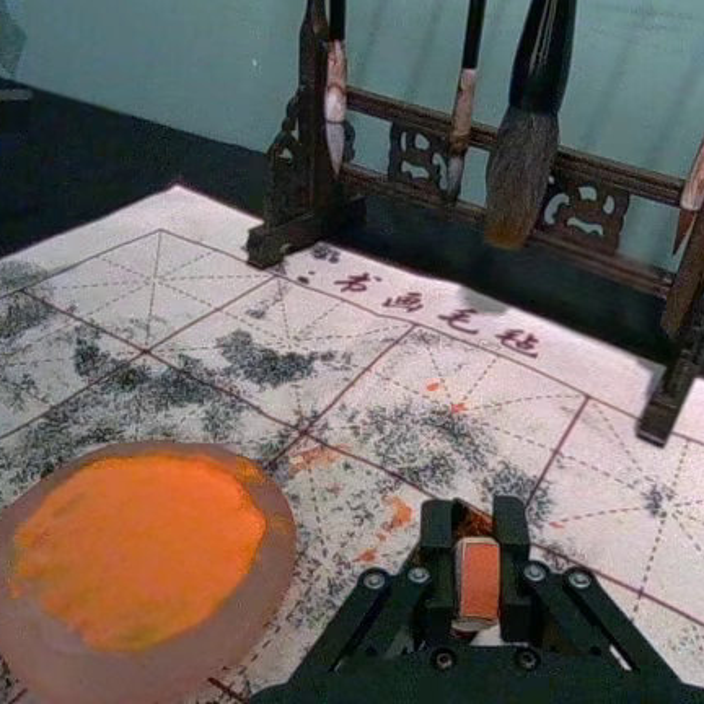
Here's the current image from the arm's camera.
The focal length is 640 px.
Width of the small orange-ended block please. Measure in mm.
11 mm
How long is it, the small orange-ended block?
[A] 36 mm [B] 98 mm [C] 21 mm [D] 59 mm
C
